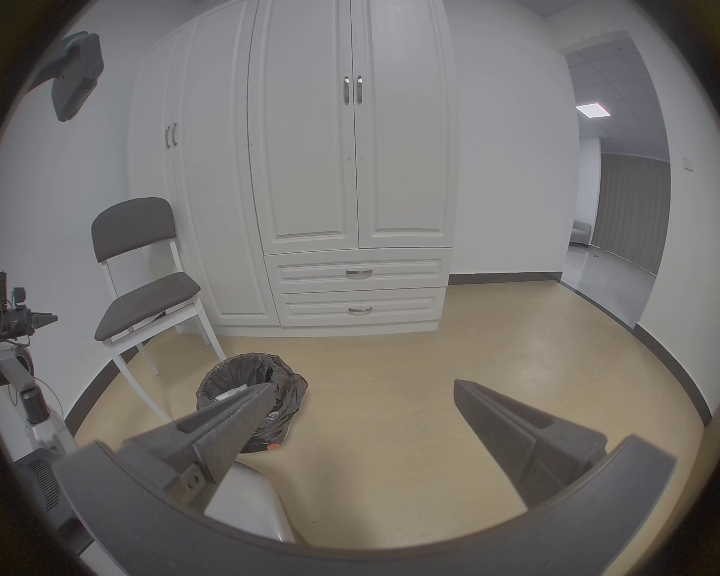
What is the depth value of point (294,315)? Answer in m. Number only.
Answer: 0.896
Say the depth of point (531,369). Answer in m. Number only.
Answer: 0.662
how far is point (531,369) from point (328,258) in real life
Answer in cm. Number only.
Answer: 103.3
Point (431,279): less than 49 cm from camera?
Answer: No
